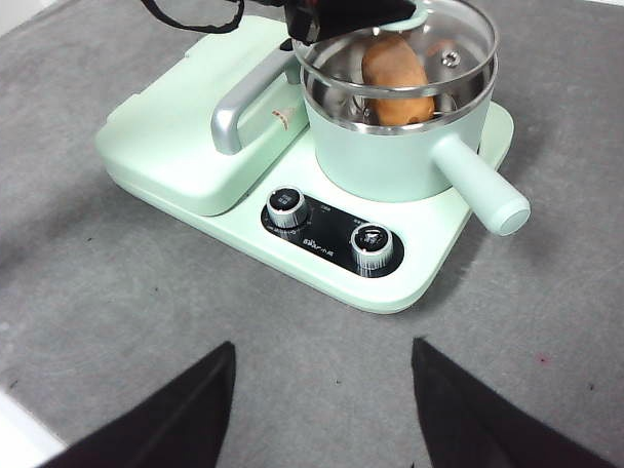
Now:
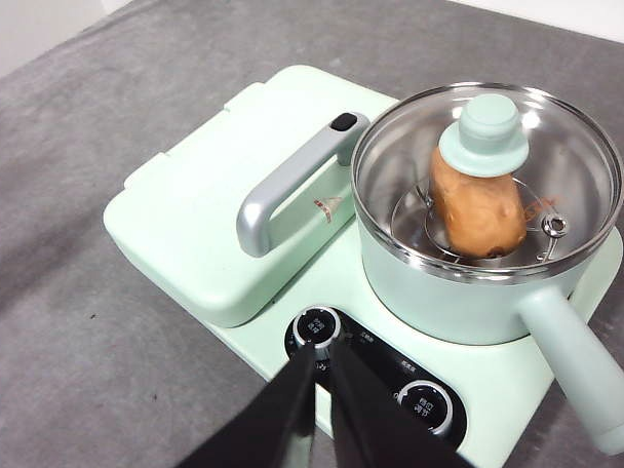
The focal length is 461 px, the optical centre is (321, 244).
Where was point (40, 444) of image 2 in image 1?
[60, 337]
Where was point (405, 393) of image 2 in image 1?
[357, 232]
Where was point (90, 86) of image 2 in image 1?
[53, 60]
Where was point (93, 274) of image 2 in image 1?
[84, 208]
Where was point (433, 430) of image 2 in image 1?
[377, 251]
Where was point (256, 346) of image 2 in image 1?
[236, 226]
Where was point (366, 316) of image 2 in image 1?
[323, 194]
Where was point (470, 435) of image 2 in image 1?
[407, 260]
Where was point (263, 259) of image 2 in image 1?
[235, 156]
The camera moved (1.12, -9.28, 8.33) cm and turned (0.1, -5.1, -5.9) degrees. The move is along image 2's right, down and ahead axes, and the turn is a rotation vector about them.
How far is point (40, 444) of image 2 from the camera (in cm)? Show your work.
In image 1: (60, 337)
Lens distortion: small
Without the rotation = (60, 337) rotated by (-0.1, 5.1, 5.9) degrees = (104, 310)
Shift in y = 310 - 444 = -134 px
Pixels from centre = 310 - 244 = 66 px
Depth = (focal length * move down - pixels from centre * move ahead) / shift = (461 * (-9.28) - 66 * 8.33) / (-134) = (-4278.08 - 549.78) / (-134) = -4827.86 / (-134) = 36.0 cm
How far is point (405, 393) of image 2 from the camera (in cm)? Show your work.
In image 1: (357, 232)
Lens distortion: small
Without the rotation = (357, 232) rotated by (-0.1, 5.1, 5.9) degrees = (400, 239)
Shift in y = 239 - 393 = -154 px
Pixels from centre = 239 - 244 = -5 px
Depth = (focal length * move down - pixels from centre * move ahead) / shift = (461 * (-9.28) - (-5) * 8.33) / (-154) = (-4278.08 - (-41.65)) / (-154) = -4236.43 / (-154) = 27.5 cm
